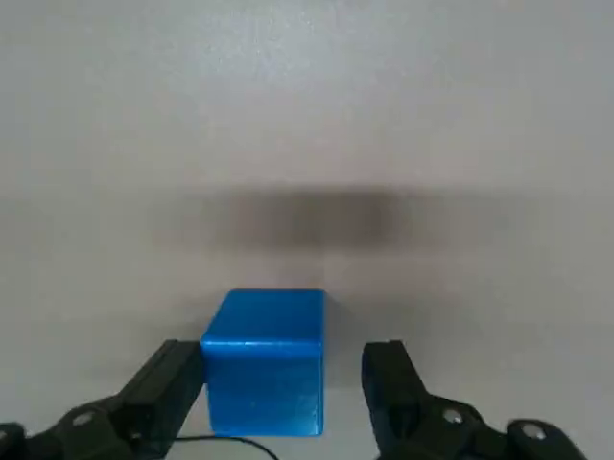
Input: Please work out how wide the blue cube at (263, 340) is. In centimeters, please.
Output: 4.7 centimeters wide.
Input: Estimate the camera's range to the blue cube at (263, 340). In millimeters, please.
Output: It's roughly 147 millimeters from the lens.
